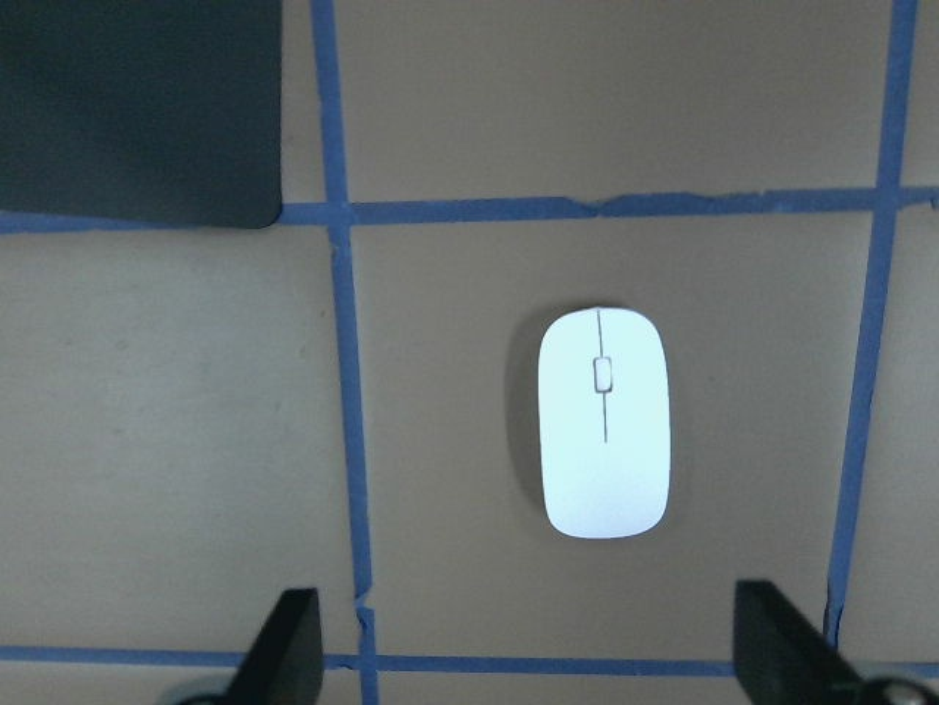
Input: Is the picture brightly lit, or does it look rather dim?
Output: It looks rather dim, with soft, muted light.
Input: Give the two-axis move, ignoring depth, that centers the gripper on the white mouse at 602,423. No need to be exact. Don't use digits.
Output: right: two inches, up: zero inches
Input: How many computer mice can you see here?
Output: There is one computer mouse.
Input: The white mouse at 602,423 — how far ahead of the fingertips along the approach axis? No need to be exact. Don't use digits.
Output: six inches
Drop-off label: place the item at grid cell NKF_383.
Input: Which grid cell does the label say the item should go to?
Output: NKF_383
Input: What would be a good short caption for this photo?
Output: White mouse on a taped grid
